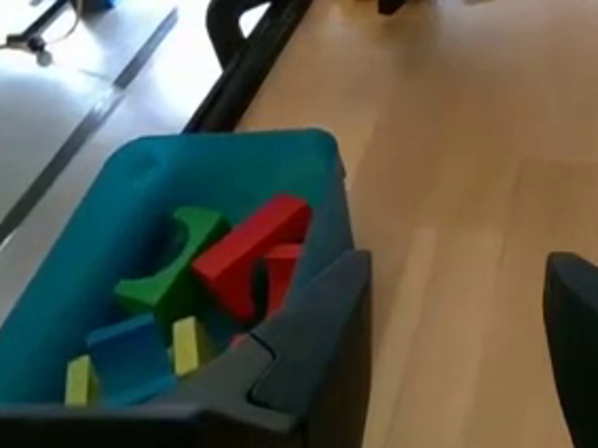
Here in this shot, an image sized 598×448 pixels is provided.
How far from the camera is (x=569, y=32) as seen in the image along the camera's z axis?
43.2cm

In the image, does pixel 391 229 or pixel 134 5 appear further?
pixel 134 5

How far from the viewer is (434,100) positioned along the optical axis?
1.400 ft

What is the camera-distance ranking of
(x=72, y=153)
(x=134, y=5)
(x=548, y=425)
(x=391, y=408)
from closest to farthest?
(x=548, y=425) < (x=391, y=408) < (x=72, y=153) < (x=134, y=5)

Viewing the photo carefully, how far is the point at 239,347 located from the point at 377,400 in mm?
236

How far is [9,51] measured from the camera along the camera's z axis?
2.785 metres

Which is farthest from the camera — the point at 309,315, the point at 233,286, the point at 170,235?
the point at 170,235

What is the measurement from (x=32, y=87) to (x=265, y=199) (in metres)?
2.398

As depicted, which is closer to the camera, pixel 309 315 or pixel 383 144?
pixel 309 315

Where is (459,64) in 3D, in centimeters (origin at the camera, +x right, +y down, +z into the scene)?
(10.8, -10.7, 44.3)

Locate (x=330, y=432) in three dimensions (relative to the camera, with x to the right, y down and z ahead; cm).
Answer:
(0.4, 2.2, 7.3)

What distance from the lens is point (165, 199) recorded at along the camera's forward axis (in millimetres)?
387

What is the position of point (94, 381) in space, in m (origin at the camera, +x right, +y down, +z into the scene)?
(-0.087, 0.067, 0.314)

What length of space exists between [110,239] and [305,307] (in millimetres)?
291

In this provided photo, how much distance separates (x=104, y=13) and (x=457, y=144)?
269.7 cm

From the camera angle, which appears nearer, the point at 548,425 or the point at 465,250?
the point at 548,425

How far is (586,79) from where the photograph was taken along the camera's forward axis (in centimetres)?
39.7

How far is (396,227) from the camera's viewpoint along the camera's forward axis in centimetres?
36.3

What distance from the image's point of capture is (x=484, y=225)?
346 mm

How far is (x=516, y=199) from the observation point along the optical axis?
0.350m

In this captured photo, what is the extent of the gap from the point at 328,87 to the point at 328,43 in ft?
0.185

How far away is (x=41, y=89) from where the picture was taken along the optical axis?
2.498 metres

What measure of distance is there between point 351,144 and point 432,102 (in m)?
0.059
